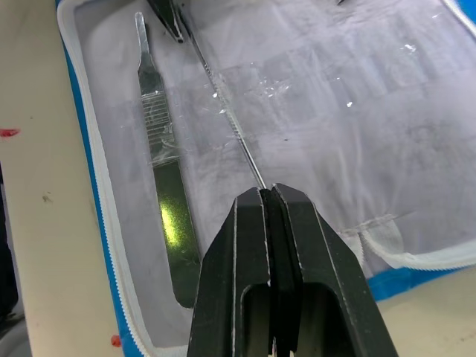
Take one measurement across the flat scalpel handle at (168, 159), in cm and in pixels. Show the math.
Actual size ≈ 1.1 cm
Endpoints: (152, 162), (179, 158)
Size in pixels = √((179 − 152)² + (162 − 158)²) = 27 px
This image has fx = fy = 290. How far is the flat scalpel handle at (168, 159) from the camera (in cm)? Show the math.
Distance from the camera = focal length × actual size ÷ size in pixels = 290 × 1.1 ÷ 27 = 11.8 cm
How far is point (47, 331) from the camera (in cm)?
10.6
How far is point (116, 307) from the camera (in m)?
0.104
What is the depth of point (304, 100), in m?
0.119
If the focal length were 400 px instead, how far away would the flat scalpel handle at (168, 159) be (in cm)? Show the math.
Distance from the camera = focal length × actual size ÷ size in pixels = 400 × 1.1 ÷ 27 = 16.3 cm
